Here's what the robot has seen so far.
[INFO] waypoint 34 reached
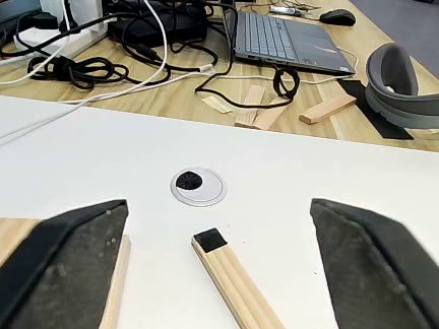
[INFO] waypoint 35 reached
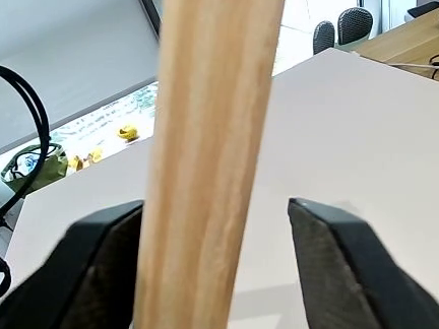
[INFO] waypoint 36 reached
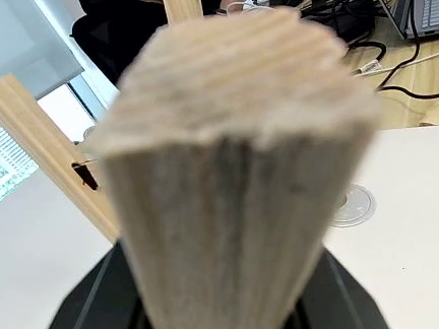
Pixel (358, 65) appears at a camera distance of 21.1 inches.
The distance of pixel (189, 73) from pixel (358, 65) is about 22.1 inches.
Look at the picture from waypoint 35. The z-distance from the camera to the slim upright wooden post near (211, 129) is 2.5 inches.
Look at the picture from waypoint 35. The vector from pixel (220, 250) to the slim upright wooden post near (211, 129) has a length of 1.1 inches.
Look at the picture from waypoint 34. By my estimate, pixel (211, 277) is 9.1 inches from the camera.
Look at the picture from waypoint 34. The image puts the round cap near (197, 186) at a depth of 12.1 inches.
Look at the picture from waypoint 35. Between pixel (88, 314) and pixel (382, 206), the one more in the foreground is pixel (88, 314).
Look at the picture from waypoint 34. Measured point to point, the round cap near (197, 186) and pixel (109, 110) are 6.9 inches apart.
